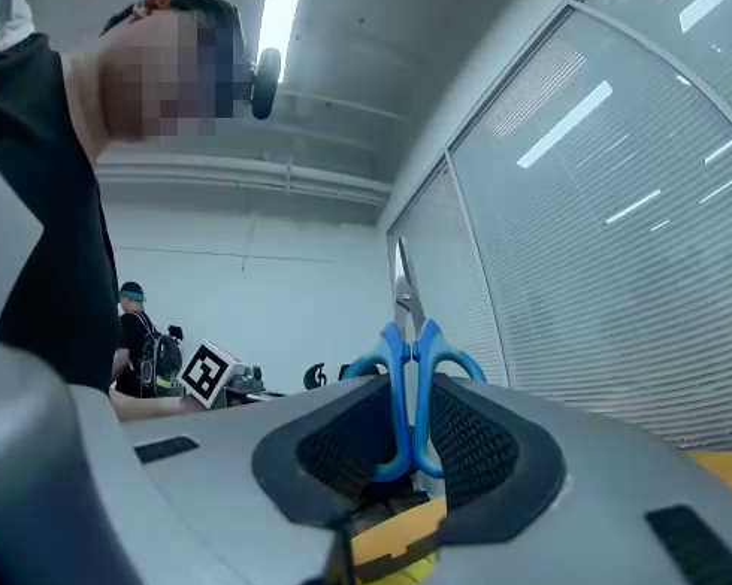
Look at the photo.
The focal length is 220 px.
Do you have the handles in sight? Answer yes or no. yes
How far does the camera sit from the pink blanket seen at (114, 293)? no pink blanket in this image
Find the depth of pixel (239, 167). about 167 cm
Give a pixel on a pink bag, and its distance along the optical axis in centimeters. no pink bag visible
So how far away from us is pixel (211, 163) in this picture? about 158 cm
